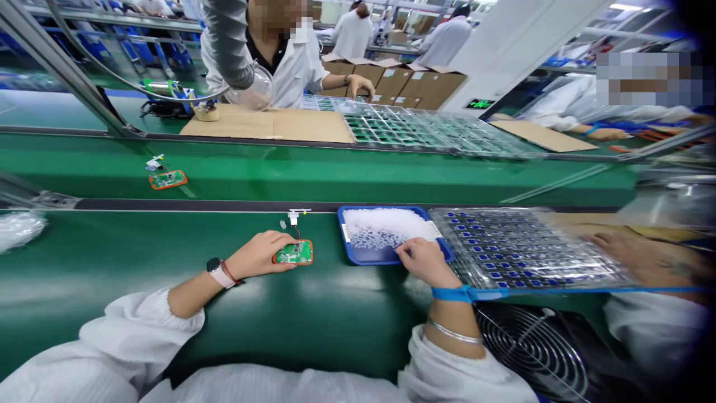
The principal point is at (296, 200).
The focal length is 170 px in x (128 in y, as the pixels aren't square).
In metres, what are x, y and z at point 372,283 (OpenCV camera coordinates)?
(0.148, 0.215, 0.341)

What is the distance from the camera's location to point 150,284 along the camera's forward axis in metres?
0.511

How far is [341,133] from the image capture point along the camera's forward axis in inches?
26.26

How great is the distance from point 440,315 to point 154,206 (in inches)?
26.73

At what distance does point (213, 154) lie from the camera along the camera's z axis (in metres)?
0.741

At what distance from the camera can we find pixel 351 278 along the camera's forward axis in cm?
34.3

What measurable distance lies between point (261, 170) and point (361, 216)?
620 millimetres

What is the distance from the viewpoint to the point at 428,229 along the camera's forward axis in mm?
400

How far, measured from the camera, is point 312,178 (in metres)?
0.900

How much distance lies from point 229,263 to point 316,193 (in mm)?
806

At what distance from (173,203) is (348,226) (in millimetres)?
480

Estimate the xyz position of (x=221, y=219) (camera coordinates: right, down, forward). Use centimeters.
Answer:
(-21.0, 6.7, 48.3)

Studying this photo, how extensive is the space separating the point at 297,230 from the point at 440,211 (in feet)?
1.144

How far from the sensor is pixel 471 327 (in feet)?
0.779

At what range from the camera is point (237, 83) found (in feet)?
1.477

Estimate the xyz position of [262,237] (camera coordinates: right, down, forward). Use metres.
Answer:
(-0.066, 0.090, 0.328)

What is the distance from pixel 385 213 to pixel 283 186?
0.625m

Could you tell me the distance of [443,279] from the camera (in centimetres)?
26.7
